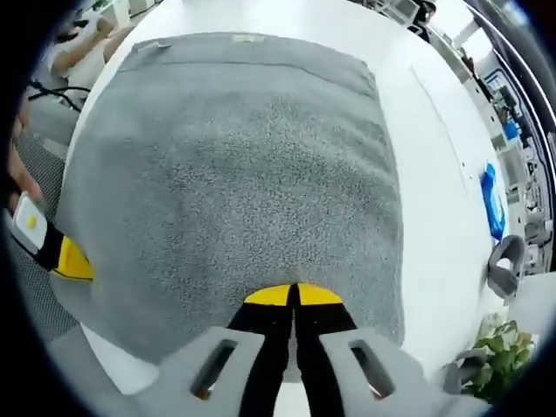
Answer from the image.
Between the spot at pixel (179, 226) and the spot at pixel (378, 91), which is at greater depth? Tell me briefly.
The spot at pixel (378, 91) is more distant.
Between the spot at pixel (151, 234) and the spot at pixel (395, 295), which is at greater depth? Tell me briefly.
The spot at pixel (395, 295) is more distant.
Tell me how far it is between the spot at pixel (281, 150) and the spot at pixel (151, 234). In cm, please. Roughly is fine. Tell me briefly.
roughly 12 cm
